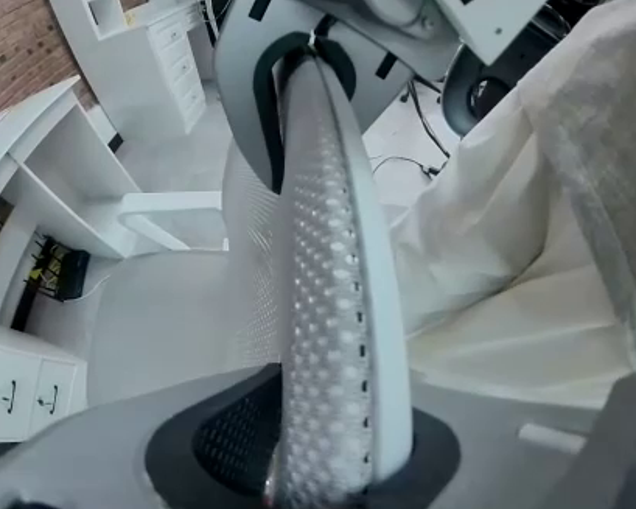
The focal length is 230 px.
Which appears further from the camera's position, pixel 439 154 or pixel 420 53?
pixel 439 154

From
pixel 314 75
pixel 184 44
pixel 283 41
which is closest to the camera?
pixel 283 41

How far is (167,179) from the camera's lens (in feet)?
3.810

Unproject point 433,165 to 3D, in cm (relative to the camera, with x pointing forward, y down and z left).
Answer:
(130.6, -52.9, -70.1)

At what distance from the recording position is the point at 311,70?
0.106 m

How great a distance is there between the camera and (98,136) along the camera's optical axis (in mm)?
625

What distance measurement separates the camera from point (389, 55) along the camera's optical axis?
3.76 inches

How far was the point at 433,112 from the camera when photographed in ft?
5.213

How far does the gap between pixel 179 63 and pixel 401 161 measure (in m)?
1.483

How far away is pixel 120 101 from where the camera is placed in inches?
40.84

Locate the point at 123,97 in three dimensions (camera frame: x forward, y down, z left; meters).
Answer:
(1.012, -0.997, 1.201)

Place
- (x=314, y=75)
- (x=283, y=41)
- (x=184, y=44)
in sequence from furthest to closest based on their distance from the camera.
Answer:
(x=184, y=44)
(x=314, y=75)
(x=283, y=41)

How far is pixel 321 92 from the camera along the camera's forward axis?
0.330 ft

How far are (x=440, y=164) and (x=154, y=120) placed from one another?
1.855m

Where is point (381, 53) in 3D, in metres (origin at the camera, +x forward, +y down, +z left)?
(0.094, -0.099, -0.034)

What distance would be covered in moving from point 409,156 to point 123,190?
159.7cm

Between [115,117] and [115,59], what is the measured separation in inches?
17.94

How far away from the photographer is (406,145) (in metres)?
1.368

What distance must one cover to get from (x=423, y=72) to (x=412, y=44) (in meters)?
0.016

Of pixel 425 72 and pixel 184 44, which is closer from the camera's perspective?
pixel 425 72

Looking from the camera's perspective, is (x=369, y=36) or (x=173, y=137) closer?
(x=369, y=36)

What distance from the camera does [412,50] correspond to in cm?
9.1

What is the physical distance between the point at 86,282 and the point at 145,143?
1.034 m
